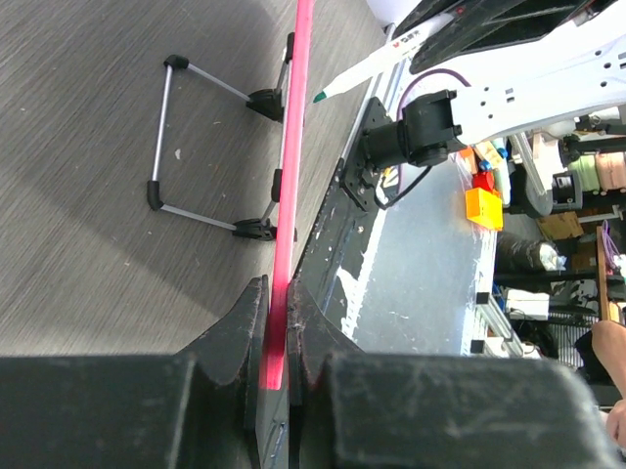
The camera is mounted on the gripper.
remaining stroke from the gripper tips to the marker at [407, 44] (inches): 4.7
gap fingertips the red strip at [283, 259] (inches): 0.7
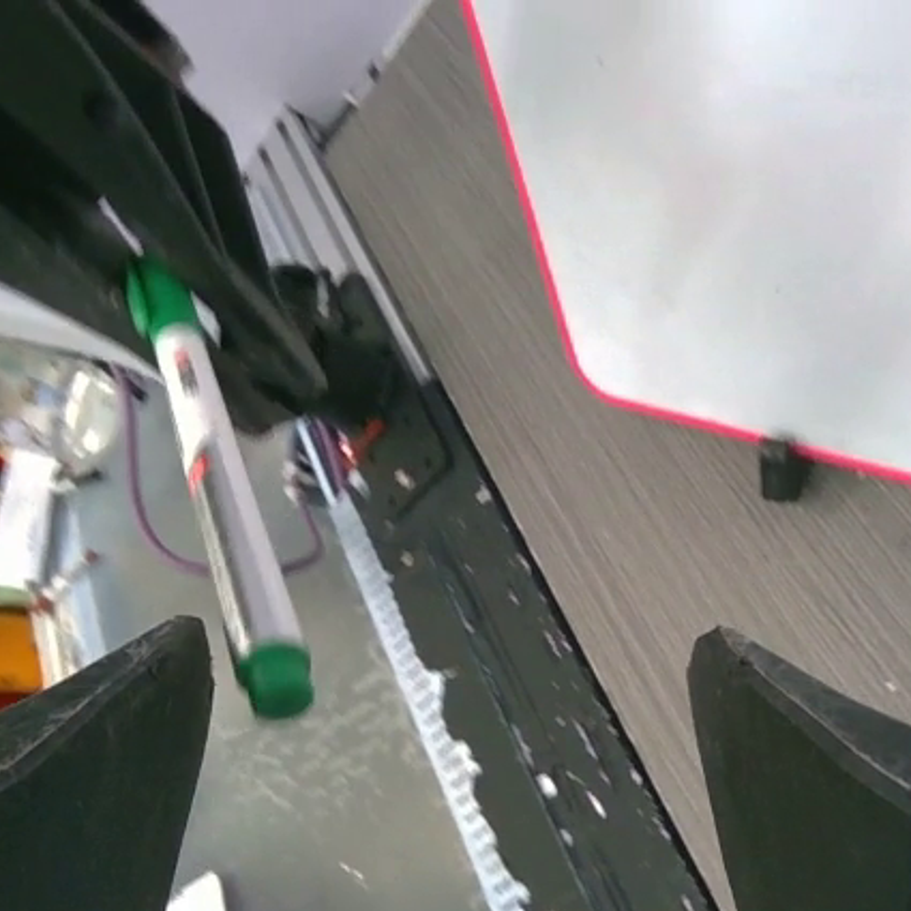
remaining stroke from the gripper tips to the green marker at [236, 541] (inches): 0.5
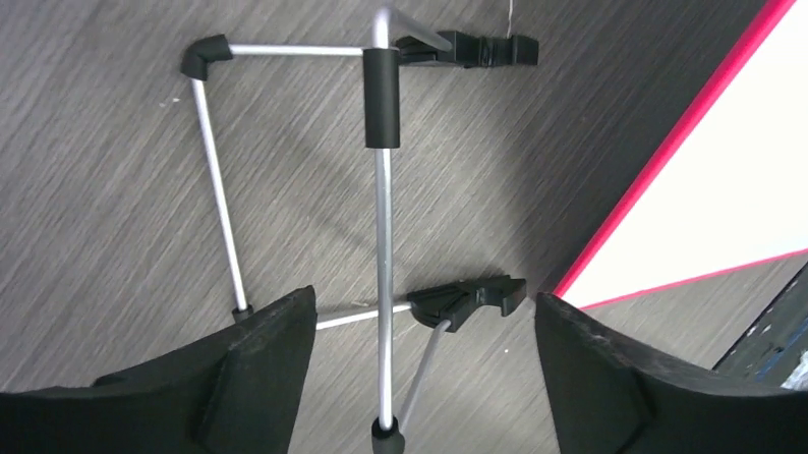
remaining stroke from the gripper tips to the black clip at [448, 302] (inches): 2.5
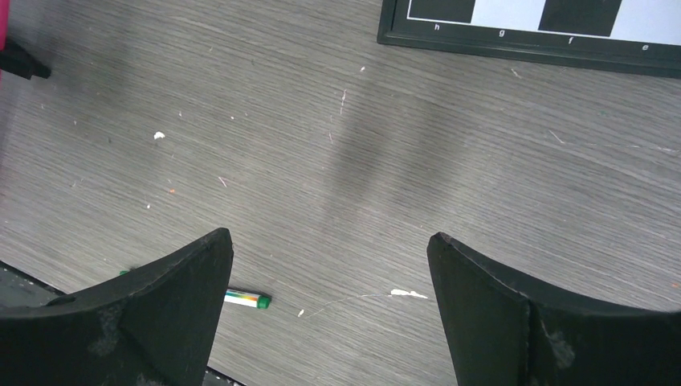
remaining stroke from the gripper tips to the green cap at [263, 301] (inches): 1.4
